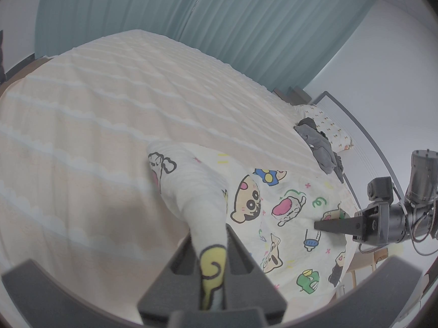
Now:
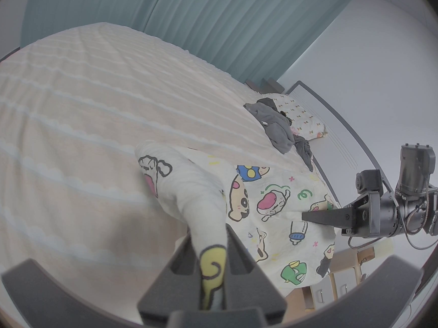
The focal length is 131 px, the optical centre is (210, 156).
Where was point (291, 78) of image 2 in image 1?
[317, 88]
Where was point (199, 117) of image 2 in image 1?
[288, 158]
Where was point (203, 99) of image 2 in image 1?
[278, 134]
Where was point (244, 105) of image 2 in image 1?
[293, 127]
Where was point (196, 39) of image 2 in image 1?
[231, 50]
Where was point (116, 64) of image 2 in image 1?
[209, 99]
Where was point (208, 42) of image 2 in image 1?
[243, 53]
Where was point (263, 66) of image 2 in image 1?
[291, 75]
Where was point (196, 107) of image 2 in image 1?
[281, 146]
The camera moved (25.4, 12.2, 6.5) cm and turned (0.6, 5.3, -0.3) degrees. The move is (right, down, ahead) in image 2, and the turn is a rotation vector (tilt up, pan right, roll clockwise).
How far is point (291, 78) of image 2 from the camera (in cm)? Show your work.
Match in image 1: (317, 88)
Lens distortion: too large to triangulate
Depth by eye ≈ 137.2 cm
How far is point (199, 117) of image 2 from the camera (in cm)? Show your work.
Match in image 1: (288, 158)
Lens distortion: too large to triangulate
Depth by eye ≈ 35.8 cm
